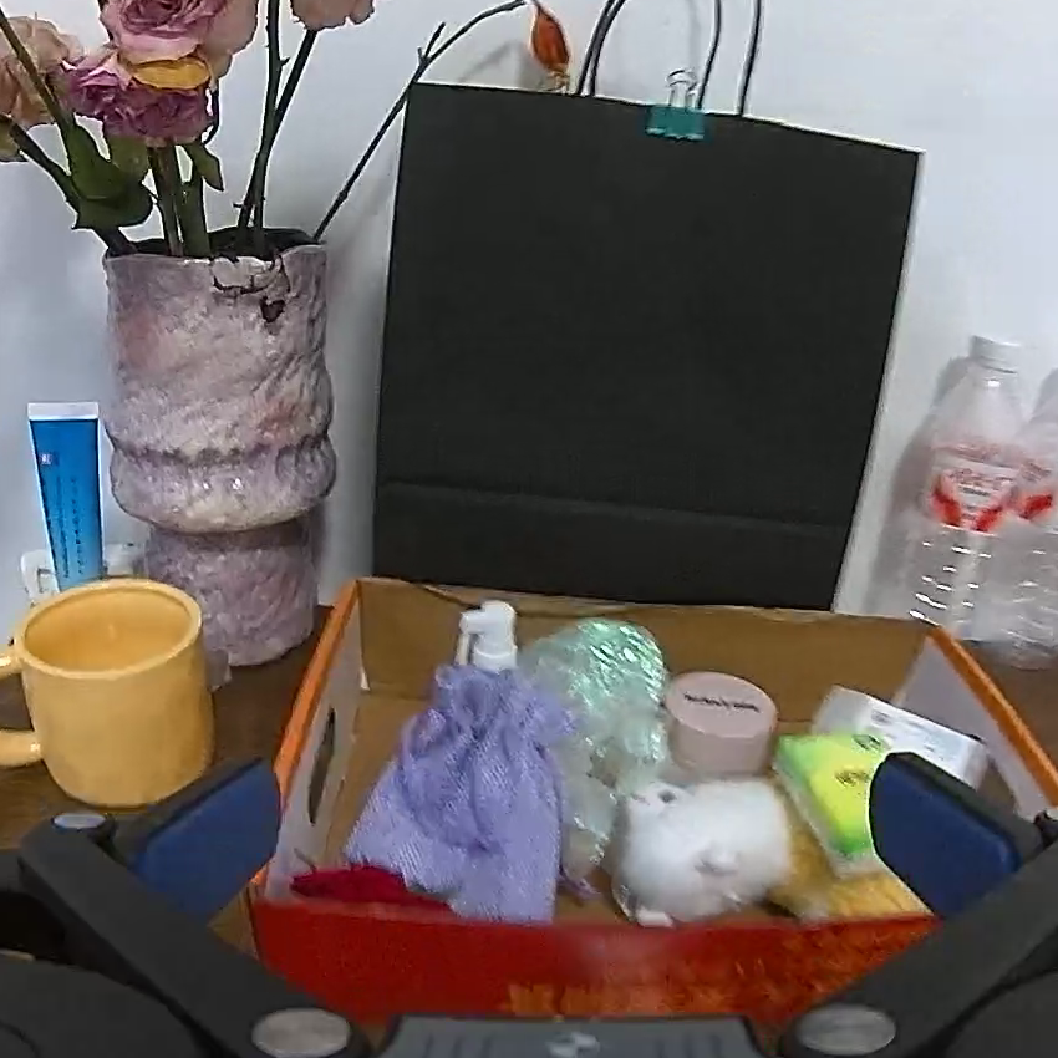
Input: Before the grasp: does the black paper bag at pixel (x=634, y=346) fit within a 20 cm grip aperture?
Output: no
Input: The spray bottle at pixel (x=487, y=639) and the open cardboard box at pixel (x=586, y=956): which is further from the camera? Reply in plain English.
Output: Comparing the open cardboard box at pixel (x=586, y=956) and the spray bottle at pixel (x=487, y=639), the more distant object is the spray bottle.
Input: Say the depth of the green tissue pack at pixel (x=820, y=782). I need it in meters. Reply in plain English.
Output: In this image, the depth of the green tissue pack at pixel (x=820, y=782) is roughly 0.346 m.
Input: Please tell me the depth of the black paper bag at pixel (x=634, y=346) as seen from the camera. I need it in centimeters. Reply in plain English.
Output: In this image, the depth of the black paper bag at pixel (x=634, y=346) is roughly 44.3 cm.
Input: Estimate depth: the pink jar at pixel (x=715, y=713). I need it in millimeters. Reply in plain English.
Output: Looking through the camera, the pink jar at pixel (x=715, y=713) is about 433 mm away.
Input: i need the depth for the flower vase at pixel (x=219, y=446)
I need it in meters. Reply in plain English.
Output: The camera is separated from the flower vase at pixel (x=219, y=446) by 0.446 m.
